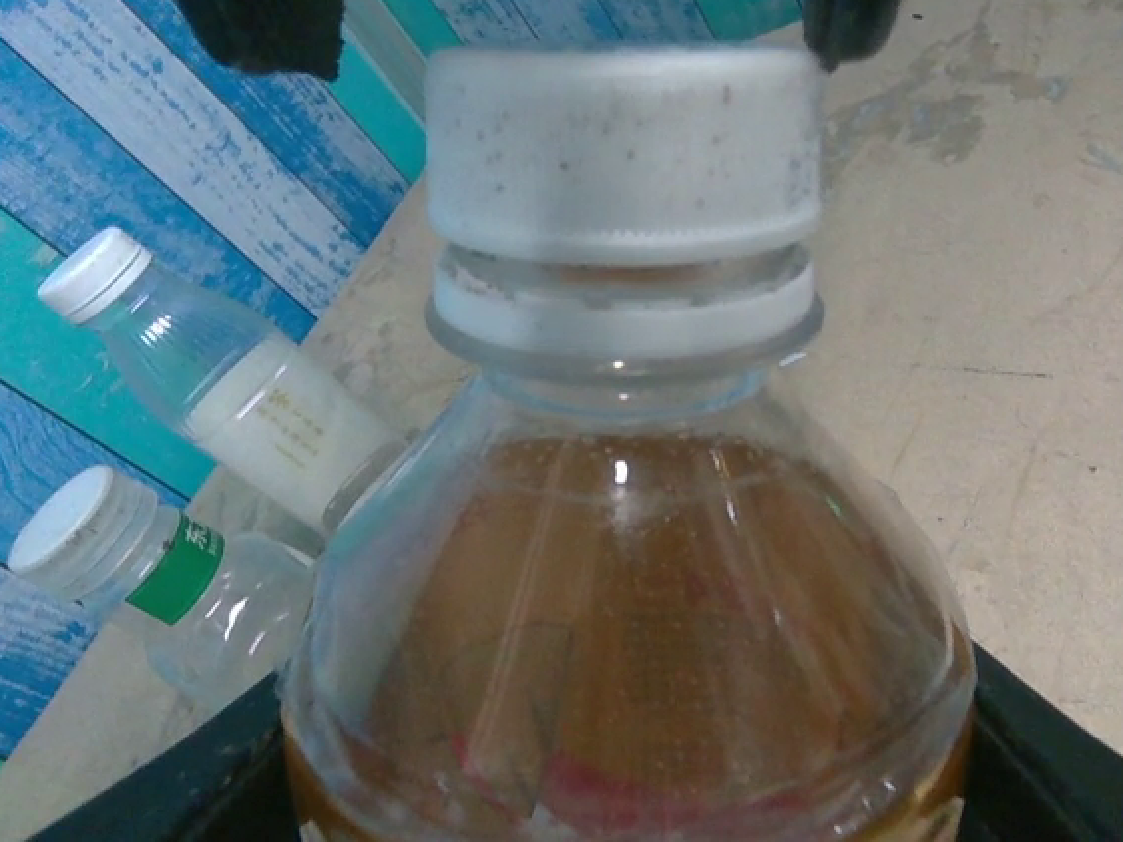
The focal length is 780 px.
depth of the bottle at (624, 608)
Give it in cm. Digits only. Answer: 6
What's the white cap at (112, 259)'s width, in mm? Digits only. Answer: 26
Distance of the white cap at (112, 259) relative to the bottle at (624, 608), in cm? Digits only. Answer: 31
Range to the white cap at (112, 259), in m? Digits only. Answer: 0.30
